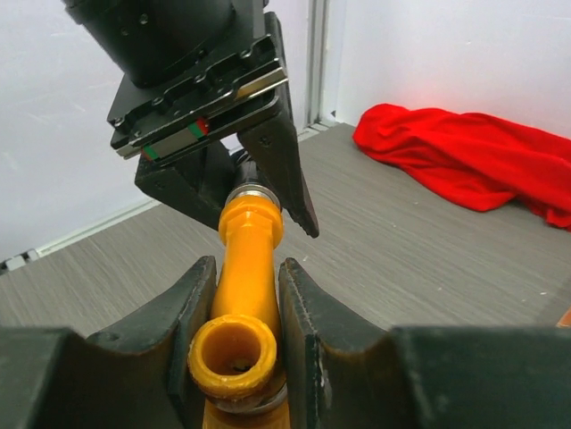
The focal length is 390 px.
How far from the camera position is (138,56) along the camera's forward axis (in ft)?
0.477

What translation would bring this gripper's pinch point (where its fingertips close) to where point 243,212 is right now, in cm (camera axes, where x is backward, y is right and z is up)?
(-0.4, -0.1, 2.1)

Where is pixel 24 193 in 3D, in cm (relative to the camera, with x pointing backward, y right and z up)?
(-53.2, -38.2, 3.1)

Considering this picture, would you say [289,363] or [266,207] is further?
[266,207]

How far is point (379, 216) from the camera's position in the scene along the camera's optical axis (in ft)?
1.879

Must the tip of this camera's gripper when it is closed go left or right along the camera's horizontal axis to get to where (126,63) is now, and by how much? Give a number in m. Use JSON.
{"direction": "left", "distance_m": 0.048}

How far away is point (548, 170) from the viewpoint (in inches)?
21.39

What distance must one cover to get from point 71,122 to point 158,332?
1.849ft

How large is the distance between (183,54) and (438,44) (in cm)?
61.8

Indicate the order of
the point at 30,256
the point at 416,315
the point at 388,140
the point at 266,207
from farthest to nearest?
1. the point at 388,140
2. the point at 30,256
3. the point at 416,315
4. the point at 266,207

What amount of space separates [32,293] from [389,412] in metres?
0.522

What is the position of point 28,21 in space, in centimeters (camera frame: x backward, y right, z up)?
(-44.9, -31.7, 23.9)

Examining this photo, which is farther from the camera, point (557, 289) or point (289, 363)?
point (557, 289)

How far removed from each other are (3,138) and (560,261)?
0.734m

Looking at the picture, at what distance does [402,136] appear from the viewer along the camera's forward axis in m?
0.659

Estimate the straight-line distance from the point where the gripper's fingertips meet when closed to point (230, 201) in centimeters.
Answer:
3.2

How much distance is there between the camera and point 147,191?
169 mm

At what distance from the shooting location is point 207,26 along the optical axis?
148 millimetres

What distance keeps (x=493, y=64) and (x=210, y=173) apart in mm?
585

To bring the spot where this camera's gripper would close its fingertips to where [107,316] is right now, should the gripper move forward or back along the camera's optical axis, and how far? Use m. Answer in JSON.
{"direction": "forward", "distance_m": 0.271}

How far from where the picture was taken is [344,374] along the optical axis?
0.047 m

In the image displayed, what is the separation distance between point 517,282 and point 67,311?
525 millimetres

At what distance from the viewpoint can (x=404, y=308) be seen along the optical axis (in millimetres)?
437

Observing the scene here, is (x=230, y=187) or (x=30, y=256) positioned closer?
(x=230, y=187)

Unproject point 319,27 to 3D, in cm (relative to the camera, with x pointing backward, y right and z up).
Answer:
(-78.1, 6.7, 37.3)

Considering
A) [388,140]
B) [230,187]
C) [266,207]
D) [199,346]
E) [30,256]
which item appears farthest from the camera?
[388,140]

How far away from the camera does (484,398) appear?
0.031 metres
